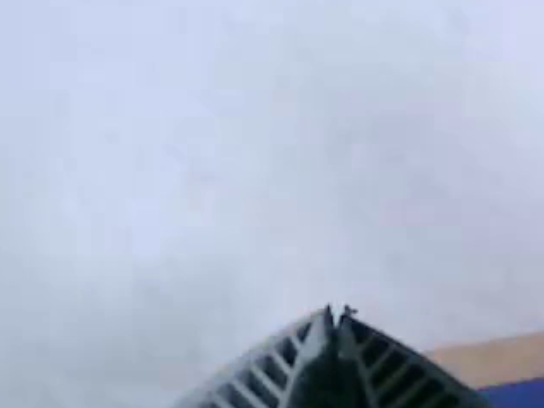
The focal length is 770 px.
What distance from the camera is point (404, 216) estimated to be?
182mm

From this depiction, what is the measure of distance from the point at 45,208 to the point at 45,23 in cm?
5.3

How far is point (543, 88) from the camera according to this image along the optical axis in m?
0.186

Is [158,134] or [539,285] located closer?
[539,285]

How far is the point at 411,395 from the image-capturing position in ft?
0.343

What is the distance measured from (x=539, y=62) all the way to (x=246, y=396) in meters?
0.125

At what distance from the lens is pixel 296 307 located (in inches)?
7.10

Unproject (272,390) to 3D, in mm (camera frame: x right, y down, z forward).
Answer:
(0, 26, 108)

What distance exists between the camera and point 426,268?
6.98 inches

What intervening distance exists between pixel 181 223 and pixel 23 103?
5.6 cm

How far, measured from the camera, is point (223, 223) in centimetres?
19.1

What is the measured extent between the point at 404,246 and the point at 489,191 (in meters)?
0.025

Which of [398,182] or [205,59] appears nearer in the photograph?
[398,182]

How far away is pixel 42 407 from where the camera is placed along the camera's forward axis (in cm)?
18.5

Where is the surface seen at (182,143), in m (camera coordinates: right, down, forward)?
(-0.022, -0.015, 0.200)

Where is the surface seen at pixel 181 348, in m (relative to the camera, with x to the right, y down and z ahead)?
(-0.021, 0.033, 0.183)

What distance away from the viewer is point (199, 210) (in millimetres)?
193

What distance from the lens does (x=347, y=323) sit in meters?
0.125

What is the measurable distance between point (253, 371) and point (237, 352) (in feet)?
0.228

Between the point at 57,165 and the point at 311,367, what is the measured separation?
0.113m

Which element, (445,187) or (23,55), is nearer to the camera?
(445,187)
